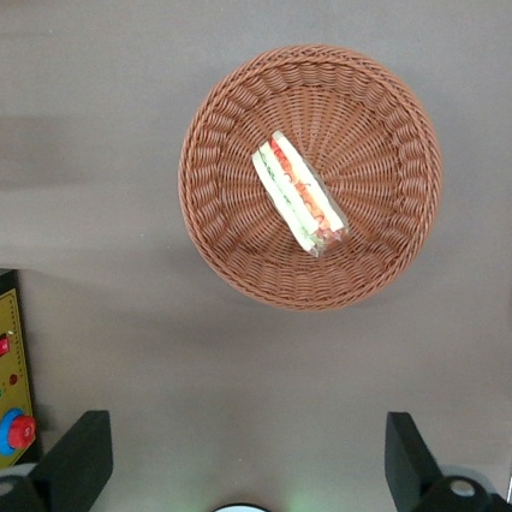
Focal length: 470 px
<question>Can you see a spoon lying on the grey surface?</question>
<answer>No, there isn't one.</answer>
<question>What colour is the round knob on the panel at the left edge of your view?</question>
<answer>Red, with a blue base.</answer>
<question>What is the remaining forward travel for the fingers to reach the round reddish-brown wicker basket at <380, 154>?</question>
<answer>408mm</answer>
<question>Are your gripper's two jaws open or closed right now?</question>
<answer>Open, spread apart.</answer>
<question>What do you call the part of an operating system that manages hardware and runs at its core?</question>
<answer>The kernel.</answer>
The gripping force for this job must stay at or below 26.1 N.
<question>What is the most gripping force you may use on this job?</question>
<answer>You may use at most 26.1 N of gripping force.</answer>
